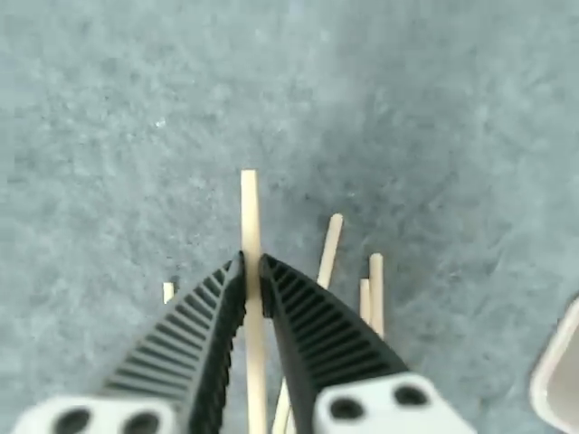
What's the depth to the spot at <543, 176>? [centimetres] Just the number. 19.9
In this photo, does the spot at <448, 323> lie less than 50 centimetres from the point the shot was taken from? yes
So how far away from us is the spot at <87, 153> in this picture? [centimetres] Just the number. 19.1
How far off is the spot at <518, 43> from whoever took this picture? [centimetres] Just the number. 20.0
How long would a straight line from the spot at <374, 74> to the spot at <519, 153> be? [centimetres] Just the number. 8.0
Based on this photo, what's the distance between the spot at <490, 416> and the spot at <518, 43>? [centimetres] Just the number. 18.1
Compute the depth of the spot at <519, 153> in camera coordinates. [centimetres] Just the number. 19.9
